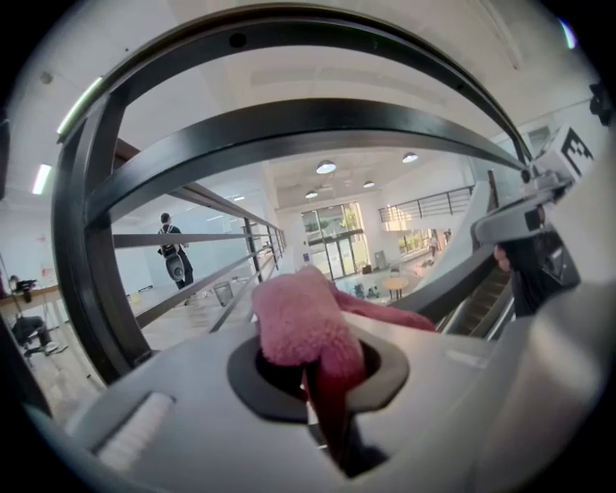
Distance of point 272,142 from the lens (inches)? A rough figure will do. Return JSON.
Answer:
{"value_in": 3}
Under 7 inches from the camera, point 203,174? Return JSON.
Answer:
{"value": true}
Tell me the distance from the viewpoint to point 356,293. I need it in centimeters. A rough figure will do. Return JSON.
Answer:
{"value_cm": 606}
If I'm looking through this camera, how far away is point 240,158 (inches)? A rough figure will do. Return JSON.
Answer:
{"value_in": 4}
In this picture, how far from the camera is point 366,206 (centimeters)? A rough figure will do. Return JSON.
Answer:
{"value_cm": 670}
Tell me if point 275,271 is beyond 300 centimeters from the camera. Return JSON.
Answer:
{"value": false}
